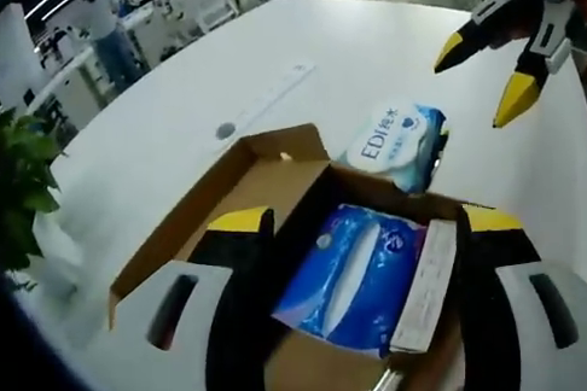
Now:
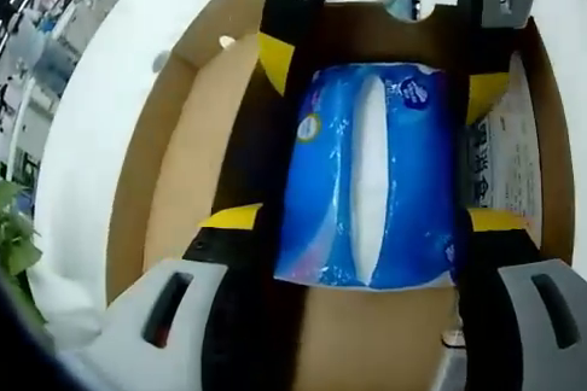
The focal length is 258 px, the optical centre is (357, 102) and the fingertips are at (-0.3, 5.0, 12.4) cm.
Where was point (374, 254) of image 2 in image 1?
[337, 319]
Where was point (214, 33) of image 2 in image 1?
[278, 148]
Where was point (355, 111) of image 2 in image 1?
[356, 241]
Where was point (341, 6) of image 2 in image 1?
[366, 176]
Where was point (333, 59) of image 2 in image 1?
[354, 201]
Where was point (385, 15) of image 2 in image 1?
[395, 188]
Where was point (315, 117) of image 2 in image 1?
[330, 236]
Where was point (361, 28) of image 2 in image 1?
[377, 191]
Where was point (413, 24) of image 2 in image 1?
[413, 198]
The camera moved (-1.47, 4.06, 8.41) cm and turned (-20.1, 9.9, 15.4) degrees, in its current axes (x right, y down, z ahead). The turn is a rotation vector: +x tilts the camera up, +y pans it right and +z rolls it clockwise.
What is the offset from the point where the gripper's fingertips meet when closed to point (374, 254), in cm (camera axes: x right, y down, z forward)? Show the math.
Same point in image 1: (337, 319)
Lens distortion: too large to triangulate
Depth by eye ≈ 10.3 cm
Right of the camera ≈ 0.8 cm
Down from the camera ≈ 7.0 cm
From the fingertips = (right, down, depth) - fingertips = (0.8, 7.0, 10.3) - (-0.3, 5.0, 12.4) = (1.1, 2.0, -2.1) cm
Between the fingers? no
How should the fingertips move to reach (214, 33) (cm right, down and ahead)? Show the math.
Same point in image 1: (278, 148)
Lens distortion: too large to triangulate
Depth by eye ≈ 18.2 cm
Right of the camera ≈ -11.8 cm
Down from the camera ≈ -5.7 cm
From the fingertips = (right, down, depth) - fingertips = (-11.8, -5.7, 18.2) - (-0.3, 5.0, 12.4) = (-11.5, -10.7, 5.8) cm
Between the fingers? no
